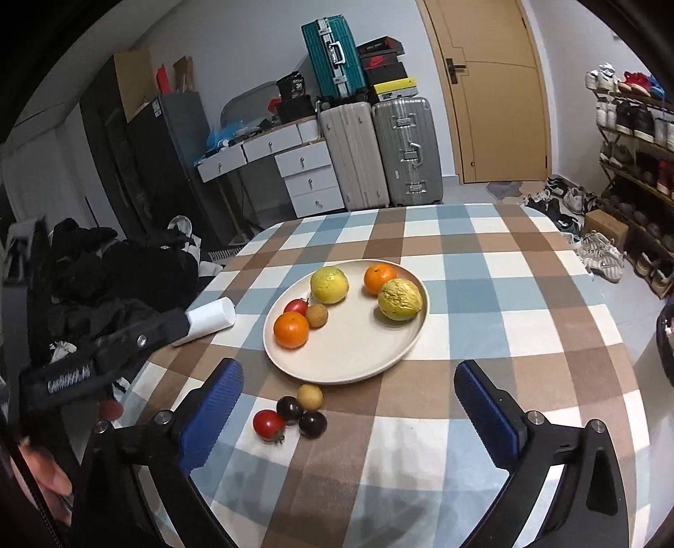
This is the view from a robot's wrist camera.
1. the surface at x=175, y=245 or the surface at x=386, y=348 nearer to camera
The surface at x=386, y=348
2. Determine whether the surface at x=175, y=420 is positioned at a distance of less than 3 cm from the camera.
No
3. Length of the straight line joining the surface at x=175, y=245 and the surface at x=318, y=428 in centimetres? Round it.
86 cm
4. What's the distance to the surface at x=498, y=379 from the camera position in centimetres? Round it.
21 cm
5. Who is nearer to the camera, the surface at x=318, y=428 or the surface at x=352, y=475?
The surface at x=352, y=475
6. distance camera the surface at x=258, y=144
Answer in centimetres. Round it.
140 cm
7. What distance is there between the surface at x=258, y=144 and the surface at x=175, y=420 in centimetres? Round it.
175 cm
